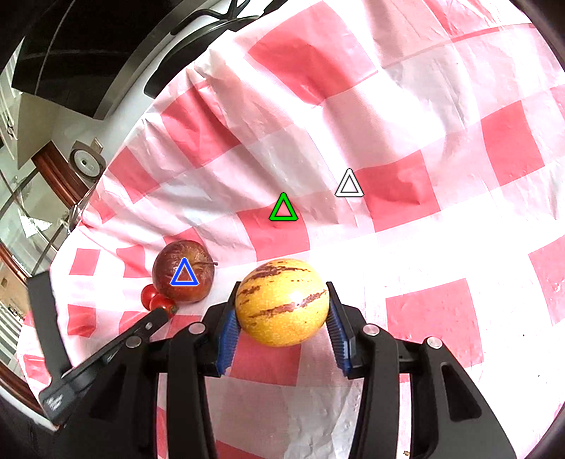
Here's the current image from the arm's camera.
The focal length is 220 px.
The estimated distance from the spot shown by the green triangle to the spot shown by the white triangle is 6 centimetres.
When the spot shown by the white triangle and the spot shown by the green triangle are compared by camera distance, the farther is the spot shown by the green triangle.
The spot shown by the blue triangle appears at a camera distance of 18 centimetres.
